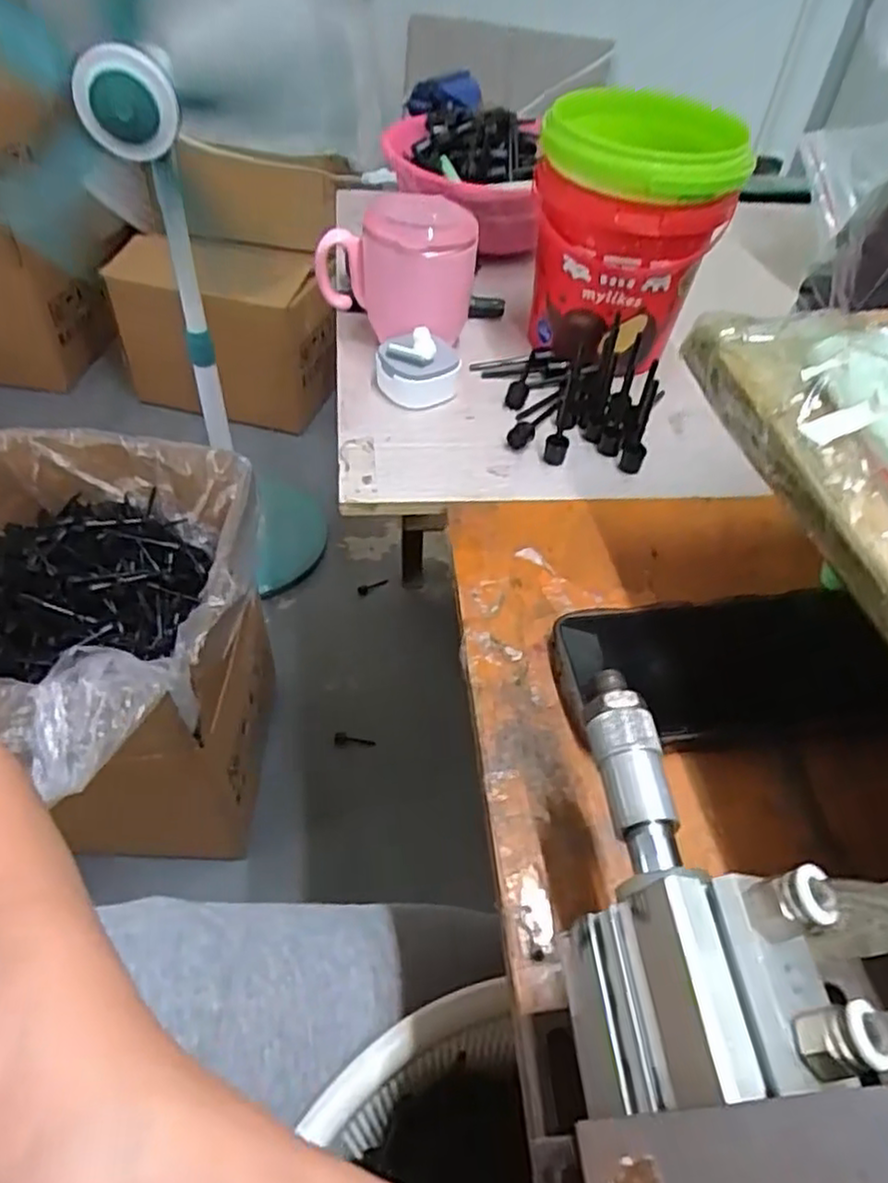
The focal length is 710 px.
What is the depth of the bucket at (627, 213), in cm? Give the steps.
Edge pixels: (640, 90), (640, 372)
Physical size ≈ 20.9 cm
Size in the image = 372 − 90 = 282 px
Distance = focal length × physical size ÷ size in the image = 710 × 20.9 ÷ 282 = 52.6 cm
